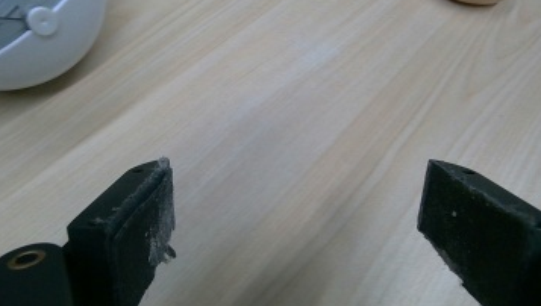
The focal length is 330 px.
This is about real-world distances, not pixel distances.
- the spot at (x=444, y=267) to the spot at (x=79, y=187) straight line: 16 cm
- farthest of the spot at (x=55, y=159) and the spot at (x=143, y=179): The spot at (x=55, y=159)
- sensor-to-spot at (x=79, y=187) distance: 14 cm
- depth at the spot at (x=449, y=276): 14 cm
- the spot at (x=9, y=202) depth estimate: 13 cm
